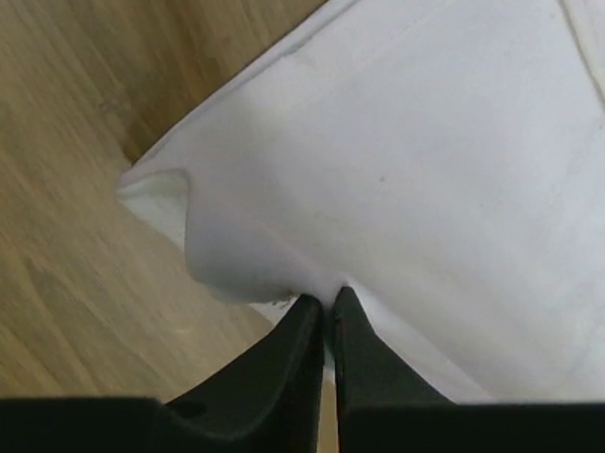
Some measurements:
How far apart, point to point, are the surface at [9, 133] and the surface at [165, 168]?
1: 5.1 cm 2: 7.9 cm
1: 5.1 cm
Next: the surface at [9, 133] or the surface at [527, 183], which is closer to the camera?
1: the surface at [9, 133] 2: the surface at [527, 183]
1: the surface at [9, 133]
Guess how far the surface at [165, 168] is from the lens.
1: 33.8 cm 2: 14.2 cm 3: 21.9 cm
3: 21.9 cm
